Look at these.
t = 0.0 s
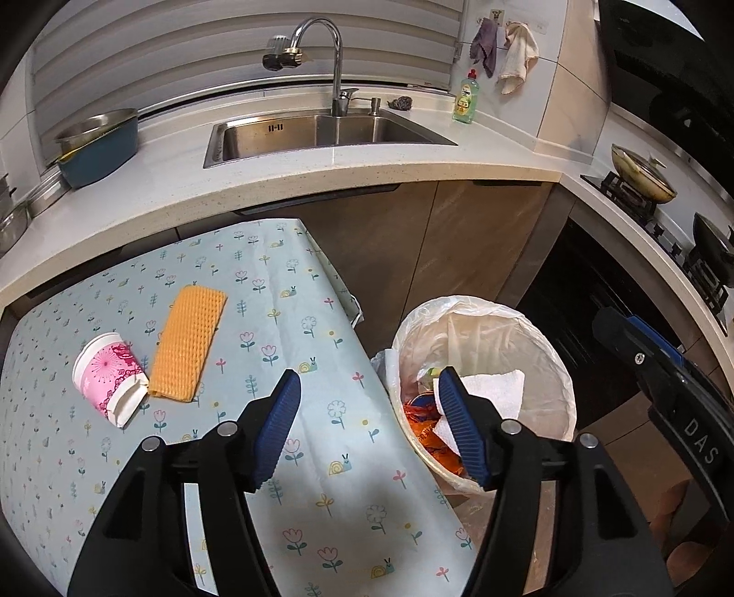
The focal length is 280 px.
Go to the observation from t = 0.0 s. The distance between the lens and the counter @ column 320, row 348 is 274 millimeters.
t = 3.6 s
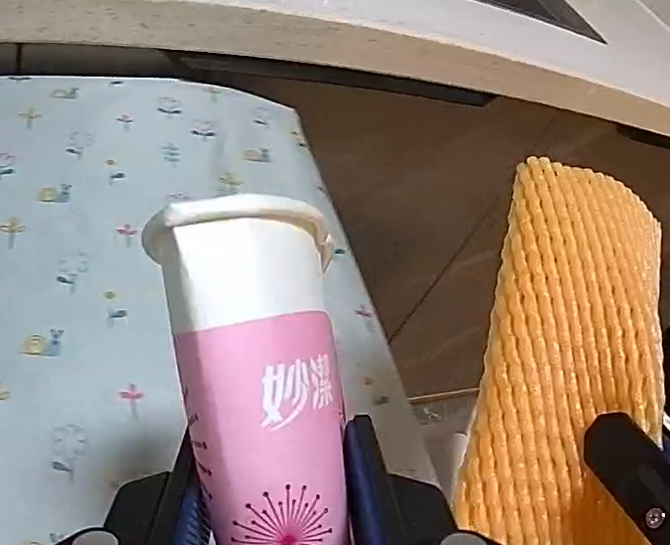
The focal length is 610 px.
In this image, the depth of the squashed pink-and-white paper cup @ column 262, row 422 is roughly 95 millimeters.
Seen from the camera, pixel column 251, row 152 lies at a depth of 395 millimeters.
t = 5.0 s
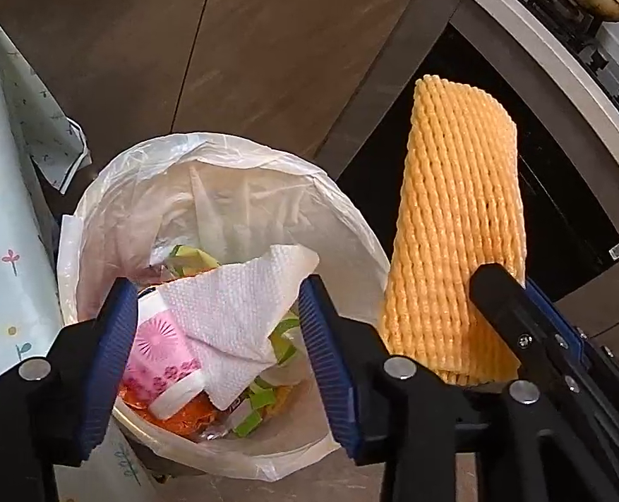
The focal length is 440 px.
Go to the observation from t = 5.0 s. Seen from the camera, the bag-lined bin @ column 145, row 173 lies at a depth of 292 millimeters.
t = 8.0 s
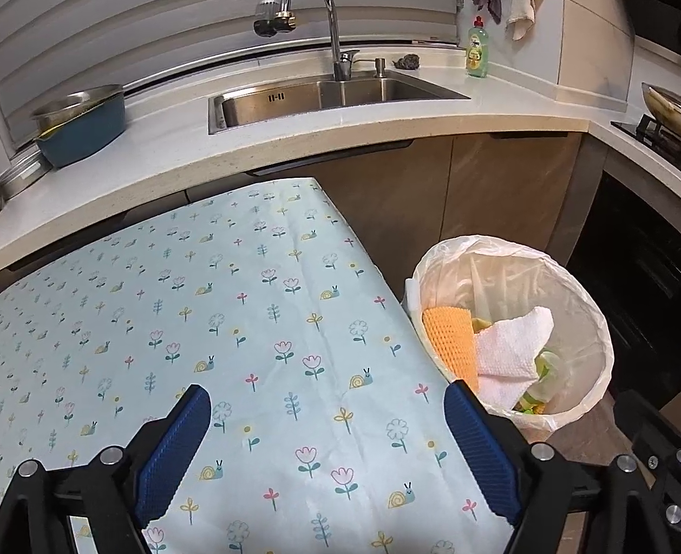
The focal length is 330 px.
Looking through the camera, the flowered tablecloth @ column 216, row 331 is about 299 millimeters away.
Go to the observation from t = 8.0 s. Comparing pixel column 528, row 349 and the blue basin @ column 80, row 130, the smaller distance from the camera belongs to pixel column 528, row 349.
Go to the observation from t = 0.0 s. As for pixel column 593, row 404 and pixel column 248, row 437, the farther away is pixel column 593, row 404.
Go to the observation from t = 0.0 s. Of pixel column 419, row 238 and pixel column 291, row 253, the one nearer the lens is pixel column 291, row 253.
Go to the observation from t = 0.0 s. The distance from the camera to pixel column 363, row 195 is 498 millimeters.
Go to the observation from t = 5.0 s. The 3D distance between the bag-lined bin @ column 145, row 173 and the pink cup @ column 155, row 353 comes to 139 millimeters.
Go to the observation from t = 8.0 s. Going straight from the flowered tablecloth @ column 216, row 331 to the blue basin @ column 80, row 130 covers 682 millimeters.
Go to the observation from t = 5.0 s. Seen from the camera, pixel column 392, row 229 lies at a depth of 1160 millimeters.
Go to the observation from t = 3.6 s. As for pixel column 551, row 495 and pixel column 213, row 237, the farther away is pixel column 551, row 495.
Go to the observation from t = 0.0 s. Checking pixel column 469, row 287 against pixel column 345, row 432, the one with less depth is pixel column 345, row 432.
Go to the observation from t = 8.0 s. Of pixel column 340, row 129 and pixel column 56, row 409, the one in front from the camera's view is pixel column 56, row 409.
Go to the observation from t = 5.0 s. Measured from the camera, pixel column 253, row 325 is 324 millimeters away.
